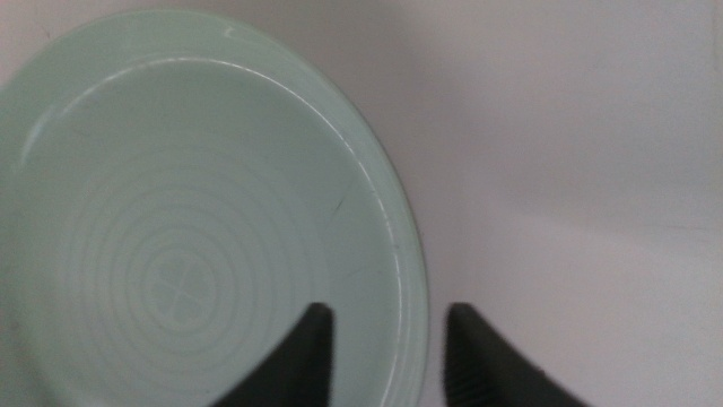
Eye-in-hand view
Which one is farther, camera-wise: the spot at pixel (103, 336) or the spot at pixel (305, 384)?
The spot at pixel (103, 336).
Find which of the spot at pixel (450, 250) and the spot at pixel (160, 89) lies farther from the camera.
The spot at pixel (160, 89).
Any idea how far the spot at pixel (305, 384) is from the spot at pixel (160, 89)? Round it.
0.13 meters.
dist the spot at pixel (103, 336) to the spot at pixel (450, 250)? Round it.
0.13 meters.
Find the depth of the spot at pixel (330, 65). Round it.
0.16 meters.
